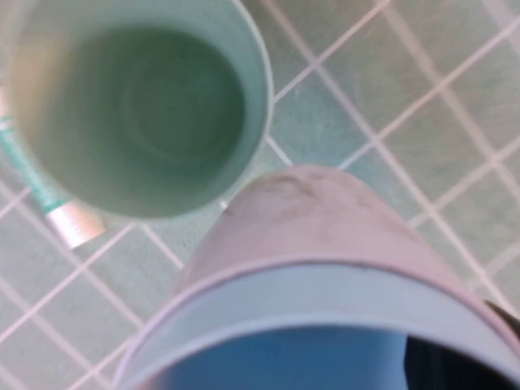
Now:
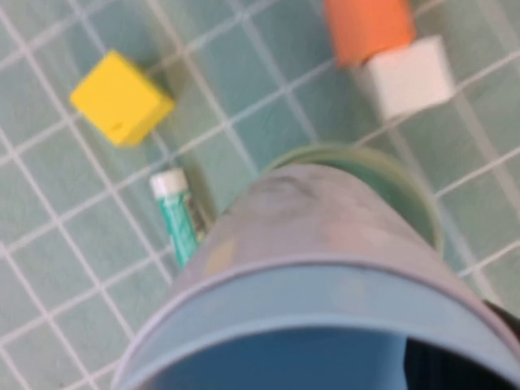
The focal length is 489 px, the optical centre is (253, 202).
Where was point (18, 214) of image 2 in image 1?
out of view
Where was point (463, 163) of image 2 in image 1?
[329, 26]
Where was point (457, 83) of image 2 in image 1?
out of view
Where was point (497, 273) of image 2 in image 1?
[390, 141]
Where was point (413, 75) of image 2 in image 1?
out of view
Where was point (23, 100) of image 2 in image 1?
out of view
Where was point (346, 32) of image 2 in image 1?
out of view
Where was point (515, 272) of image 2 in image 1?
[409, 136]
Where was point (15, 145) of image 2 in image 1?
out of view
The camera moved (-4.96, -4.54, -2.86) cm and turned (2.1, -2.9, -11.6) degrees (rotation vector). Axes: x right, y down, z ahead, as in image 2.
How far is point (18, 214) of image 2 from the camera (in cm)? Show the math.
In image 1: out of view, so can't triangulate
Depth ≈ 28.8 cm
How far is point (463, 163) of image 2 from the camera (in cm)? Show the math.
In image 1: (329, 26)
Lens distortion: small
With the camera's turn undone = (329, 26) rotated by (-2.1, 2.9, 11.6) degrees = (386, 65)
Disparity in y = 65 - 163 = -98 px
Pixels from centre = 65 - 202 = -137 px
Depth = (focal length * move down - pixels from centre * move ahead) / disparity = (489 * (-4.54) - (-137) * (-2.86)) / (-98) = (-2220.06 - 391.82) / (-98) = -2611.88 / (-98) = 26.7 cm
